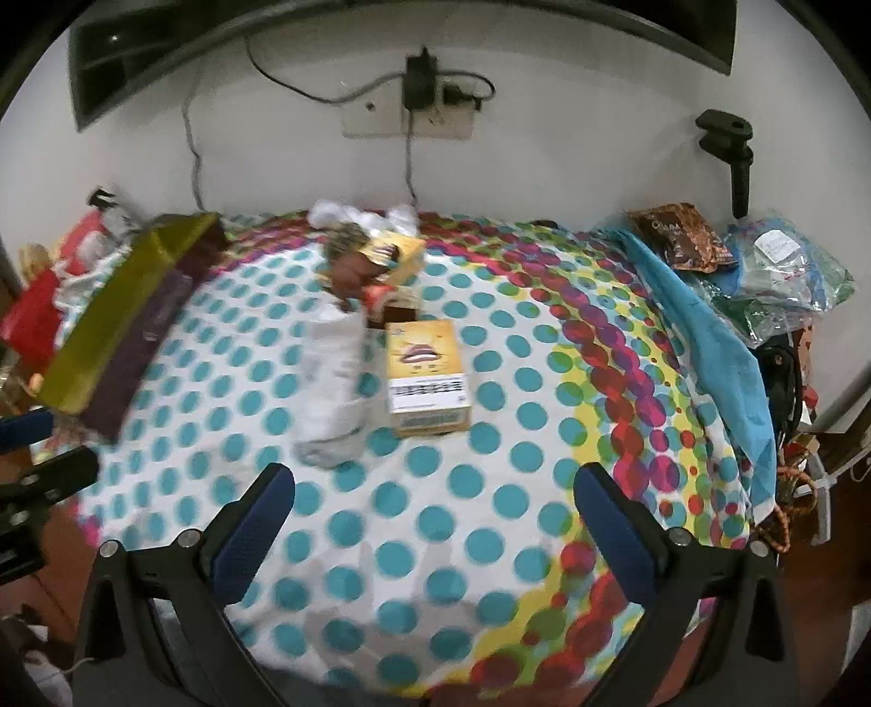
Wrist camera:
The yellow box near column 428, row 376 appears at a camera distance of 22cm.
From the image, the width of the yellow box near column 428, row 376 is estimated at 5cm.
